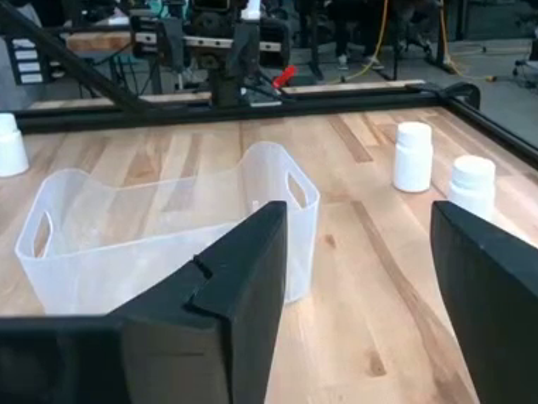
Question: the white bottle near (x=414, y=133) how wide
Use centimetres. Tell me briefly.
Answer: The physical width of the white bottle near (x=414, y=133) comes out to 3.9 cm.

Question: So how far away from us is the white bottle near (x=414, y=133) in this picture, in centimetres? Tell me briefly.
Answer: The depth of the white bottle near (x=414, y=133) is 49.4 cm.

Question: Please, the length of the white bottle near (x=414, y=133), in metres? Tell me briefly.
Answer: Judging from the image, the white bottle near (x=414, y=133) is about 0.078 m long.

